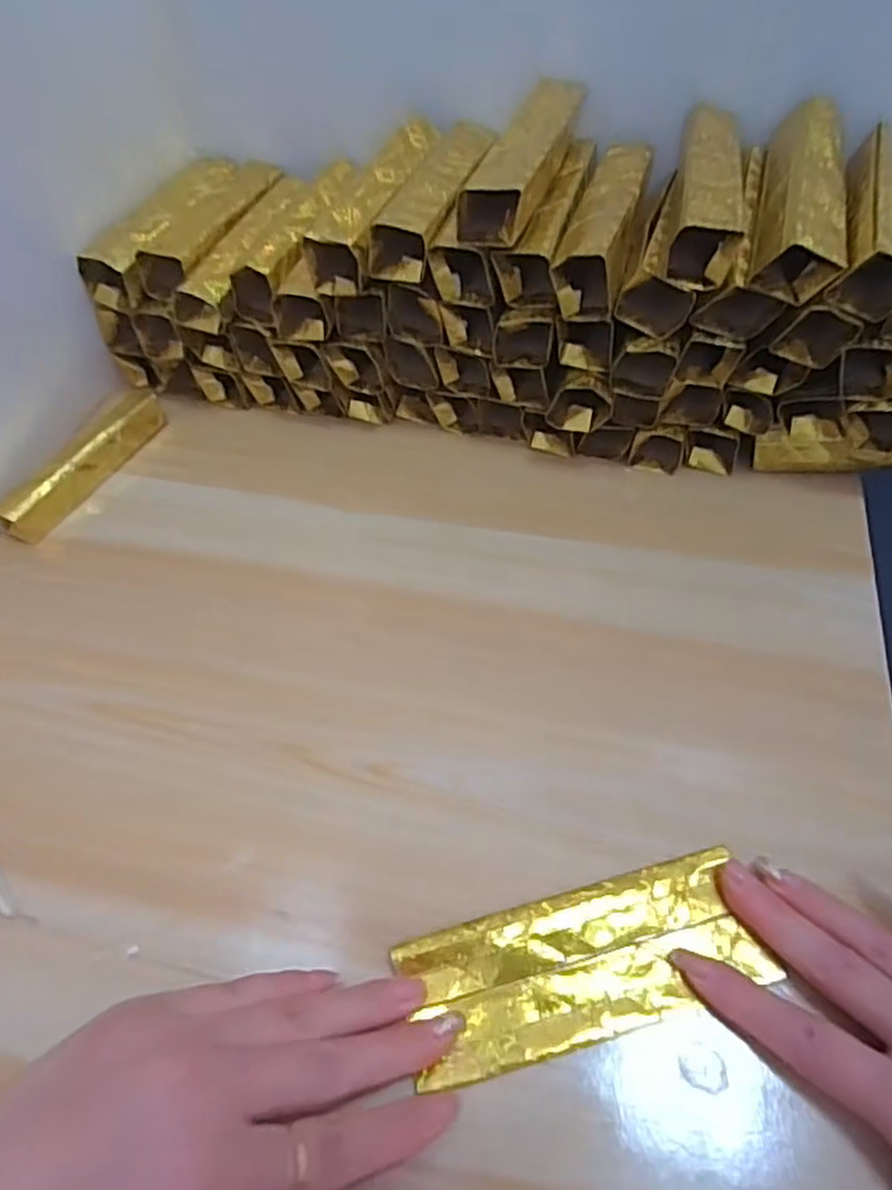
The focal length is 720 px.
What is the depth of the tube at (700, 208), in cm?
35.1
